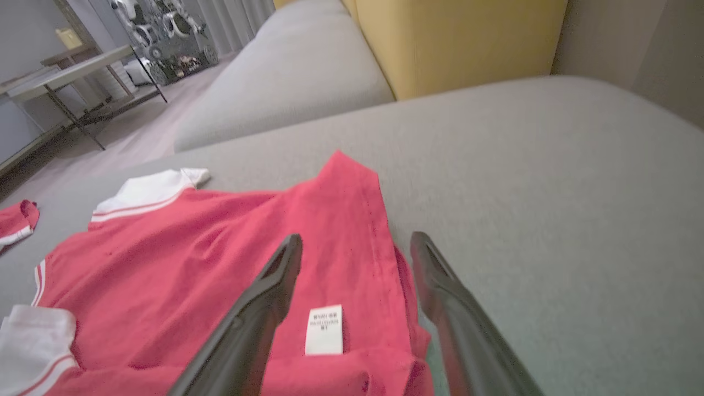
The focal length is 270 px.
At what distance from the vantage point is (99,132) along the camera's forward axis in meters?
2.112

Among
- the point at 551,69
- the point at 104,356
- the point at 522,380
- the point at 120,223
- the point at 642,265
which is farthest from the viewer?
the point at 551,69

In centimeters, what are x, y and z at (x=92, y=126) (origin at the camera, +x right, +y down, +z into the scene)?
(-227.7, -82.1, 228.2)

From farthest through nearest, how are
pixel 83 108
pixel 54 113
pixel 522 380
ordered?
pixel 83 108 → pixel 54 113 → pixel 522 380

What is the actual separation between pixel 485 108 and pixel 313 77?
0.455 metres

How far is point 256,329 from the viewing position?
0.229 ft

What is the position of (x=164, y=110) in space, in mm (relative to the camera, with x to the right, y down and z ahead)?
(-1487, -869, 2108)

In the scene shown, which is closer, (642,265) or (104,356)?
(642,265)

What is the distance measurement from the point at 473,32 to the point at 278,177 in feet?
1.471

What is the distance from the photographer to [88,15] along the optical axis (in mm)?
2630

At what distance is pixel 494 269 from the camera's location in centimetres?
20.2

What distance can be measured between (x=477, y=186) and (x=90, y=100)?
3666mm

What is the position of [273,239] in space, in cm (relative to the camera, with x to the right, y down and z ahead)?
(-7.0, 1.8, 24.1)

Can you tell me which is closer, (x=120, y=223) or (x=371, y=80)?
(x=120, y=223)

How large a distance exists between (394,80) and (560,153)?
460 mm

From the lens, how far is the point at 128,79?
112.73 inches

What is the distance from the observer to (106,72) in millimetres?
2586

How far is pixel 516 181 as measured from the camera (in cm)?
25.4

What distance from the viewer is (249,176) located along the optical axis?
1.147 feet

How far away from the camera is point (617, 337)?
0.161 metres

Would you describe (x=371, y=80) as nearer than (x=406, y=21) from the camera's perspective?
No

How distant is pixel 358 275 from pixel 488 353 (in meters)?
0.145

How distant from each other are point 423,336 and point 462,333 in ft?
0.390
